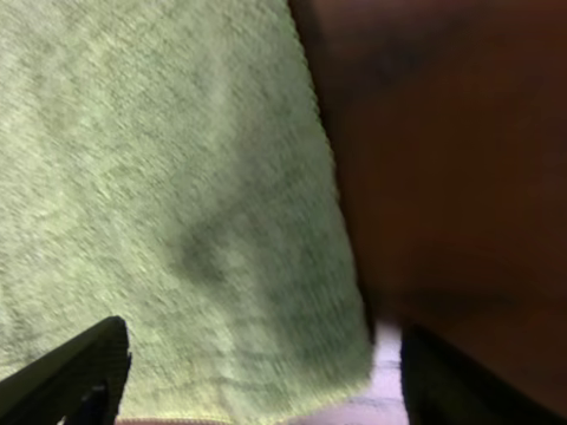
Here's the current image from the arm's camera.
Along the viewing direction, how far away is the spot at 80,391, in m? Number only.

0.070

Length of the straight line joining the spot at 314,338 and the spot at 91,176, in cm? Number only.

8.2

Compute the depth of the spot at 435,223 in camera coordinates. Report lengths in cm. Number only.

8.7

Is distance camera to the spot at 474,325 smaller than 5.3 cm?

No.

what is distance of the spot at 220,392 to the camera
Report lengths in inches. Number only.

4.6

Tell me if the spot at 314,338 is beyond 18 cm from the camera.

No.

